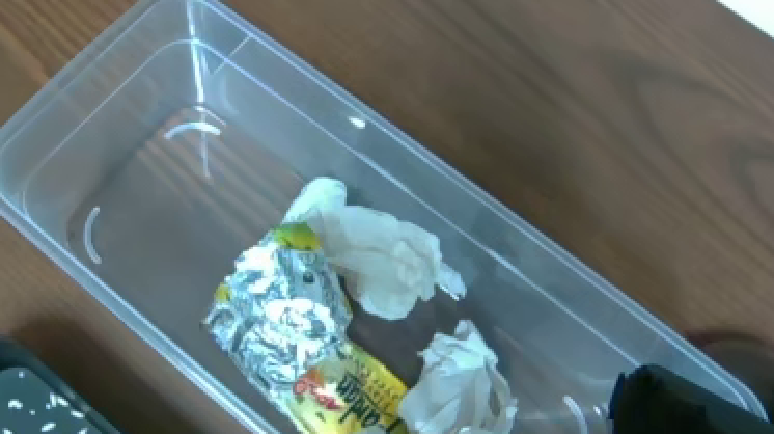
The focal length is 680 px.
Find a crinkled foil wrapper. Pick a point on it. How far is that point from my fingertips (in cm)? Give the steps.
Where the fingertips would meet: at (288, 406), depth ≈ 9.5 cm
Crinkled foil wrapper: at (279, 318), depth ≈ 31.6 cm
Ahead = object depth - fingertip depth = 31.6 - 9.5 = 22.1 cm
Right of the fingertips ≈ -0.7 cm
Down from the fingertips ≈ 3.7 cm
Total distance = sqrt(ahead^2 + right^2 + down^2) = sqrt(22.1^2 + (-0.7)^2 + 3.7^2) = 22.4 cm
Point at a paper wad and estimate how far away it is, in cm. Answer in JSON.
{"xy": [459, 408], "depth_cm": 31.8}
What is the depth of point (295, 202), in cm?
35.8
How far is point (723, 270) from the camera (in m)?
0.391
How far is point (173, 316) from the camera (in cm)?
35.2
